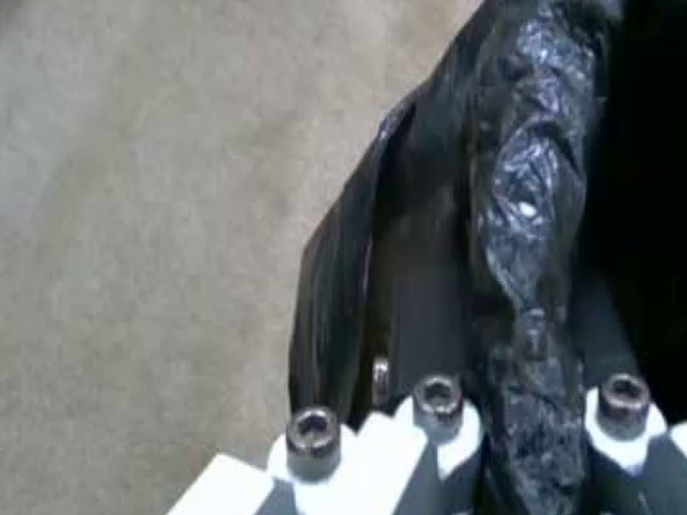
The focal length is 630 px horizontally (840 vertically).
Out of the spot at [211, 4] and the spot at [497, 248], which is closer in?
the spot at [497, 248]
Give me the depth of the spot at [558, 465]. In inches, please.
3.5 inches
Could you check if the spot at [264, 382] is closer to the camera than 40 inches? (yes/no)
yes
what is distance of the spot at [605, 22] to the camera
In inches, please.
4.6 inches
How far would I have to move to get from the spot at [211, 4] to the spot at [497, 248] in a straight line? In inches, please.
27.0 inches
Work out how far the spot at [484, 119] is from the camera's viewpoint. In inches, please.
4.5 inches
I'd like to know the distance between the spot at [108, 162] and the spot at [484, 119]. In inches, please.
21.6 inches
Using depth, how far is the spot at [605, 22] from the spot at [558, 465]? In inches, please.
2.7 inches
